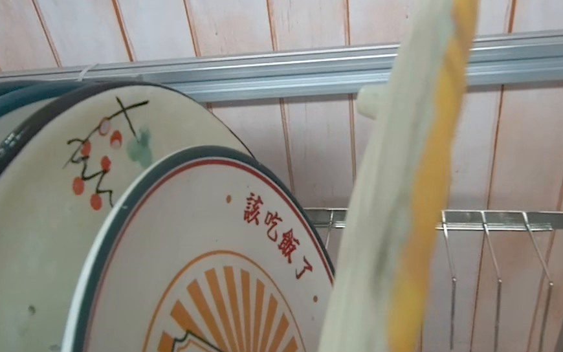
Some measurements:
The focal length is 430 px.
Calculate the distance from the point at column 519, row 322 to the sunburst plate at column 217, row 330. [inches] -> Around 19.4 inches.
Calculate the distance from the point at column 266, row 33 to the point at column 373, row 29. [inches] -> Around 3.8 inches.
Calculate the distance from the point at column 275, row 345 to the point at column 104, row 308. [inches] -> Around 3.9 inches.
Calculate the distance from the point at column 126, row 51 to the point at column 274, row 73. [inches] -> Around 5.8 inches.
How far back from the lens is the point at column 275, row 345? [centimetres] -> Around 19.7 centimetres.
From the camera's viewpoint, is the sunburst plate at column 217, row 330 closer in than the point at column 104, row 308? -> No.
